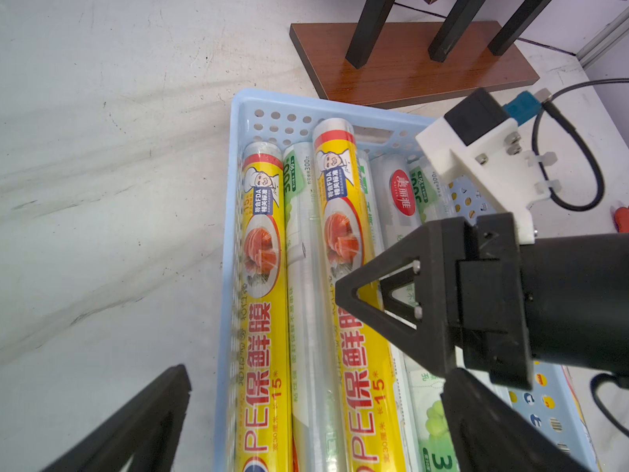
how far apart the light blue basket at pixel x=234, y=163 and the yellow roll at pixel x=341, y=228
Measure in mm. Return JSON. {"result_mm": 93}
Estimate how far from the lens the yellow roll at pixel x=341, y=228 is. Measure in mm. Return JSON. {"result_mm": 209}
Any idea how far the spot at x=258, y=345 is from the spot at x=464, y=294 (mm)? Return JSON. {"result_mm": 147}
